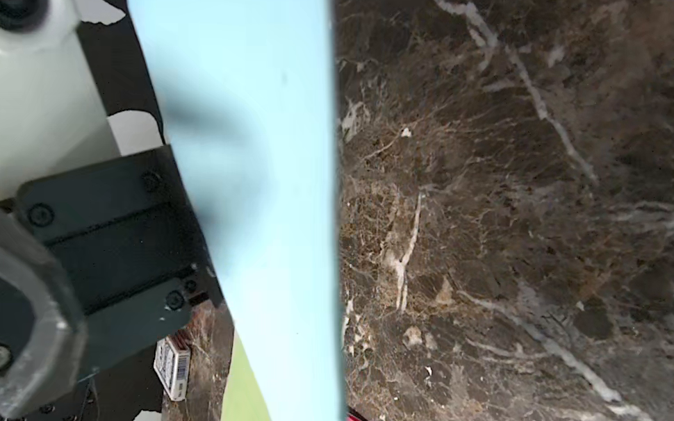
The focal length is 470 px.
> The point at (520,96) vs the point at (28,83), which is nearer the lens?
point at (28,83)
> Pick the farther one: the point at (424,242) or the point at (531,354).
point at (424,242)
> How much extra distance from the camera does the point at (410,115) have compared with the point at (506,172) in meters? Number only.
0.063
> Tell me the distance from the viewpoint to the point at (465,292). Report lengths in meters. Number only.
0.256
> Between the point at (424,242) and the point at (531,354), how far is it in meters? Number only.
0.091
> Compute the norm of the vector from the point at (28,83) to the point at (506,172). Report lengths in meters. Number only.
0.206
